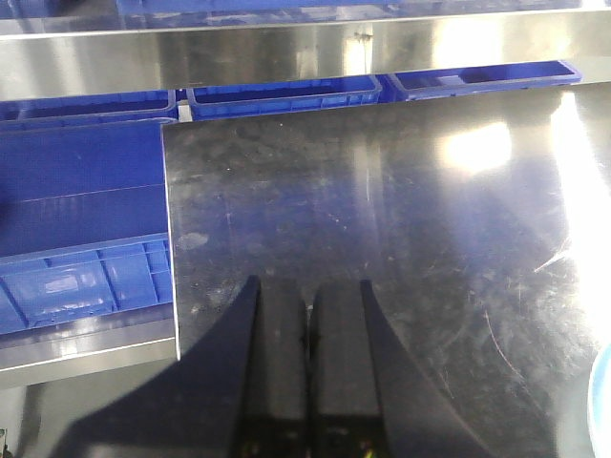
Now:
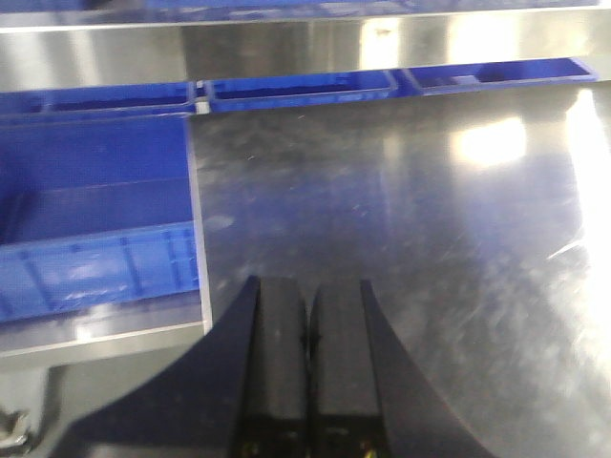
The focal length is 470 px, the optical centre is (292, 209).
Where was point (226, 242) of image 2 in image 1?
[202, 261]
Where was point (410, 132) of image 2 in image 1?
[394, 139]
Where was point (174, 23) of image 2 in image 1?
[148, 29]
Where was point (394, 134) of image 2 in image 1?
[377, 141]
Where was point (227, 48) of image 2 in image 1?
[201, 55]
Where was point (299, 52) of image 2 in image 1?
[277, 59]
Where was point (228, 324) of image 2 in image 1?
on the gripper
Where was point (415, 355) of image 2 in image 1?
hidden
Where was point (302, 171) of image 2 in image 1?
[282, 182]
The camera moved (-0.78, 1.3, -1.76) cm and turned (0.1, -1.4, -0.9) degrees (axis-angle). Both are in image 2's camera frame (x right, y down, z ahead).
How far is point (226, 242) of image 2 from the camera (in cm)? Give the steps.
Same point in image 1: (202, 261)
Lens distortion: small
Without the rotation = (202, 261) rotated by (-0.1, 1.4, 0.9) degrees = (213, 260)
Disparity in y = 260 - 242 = 18 px
Pixels from centre = 260 - 209 = 51 px
Depth = (focal length * move down - pixels from centre * move ahead) / disparity = (470 * 1.3 - 51 * (-1.76)) / 18 = (611 - (-89.76)) / 18 = 700.76 / 18 = 38.9 cm
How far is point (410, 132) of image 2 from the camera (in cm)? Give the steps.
Same point in image 1: (394, 139)
Lens distortion: small
Without the rotation = (394, 139) rotated by (-0.1, 1.4, 0.9) degrees = (407, 141)
Disparity in y = 141 - 132 = 9 px, too small to triangulate
Estimated depth ≈ 52.0 cm
